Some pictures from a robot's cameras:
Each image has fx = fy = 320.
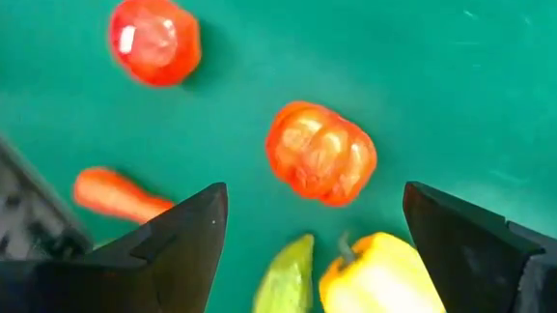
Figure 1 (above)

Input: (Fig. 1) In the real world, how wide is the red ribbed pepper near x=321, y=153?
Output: 0.077 m.
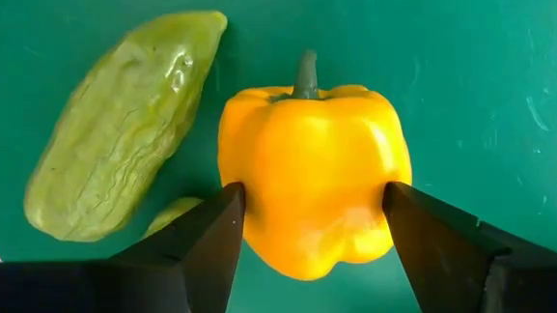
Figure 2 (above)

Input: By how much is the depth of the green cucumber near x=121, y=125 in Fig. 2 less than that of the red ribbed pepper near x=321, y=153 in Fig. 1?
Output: 0.086 m.
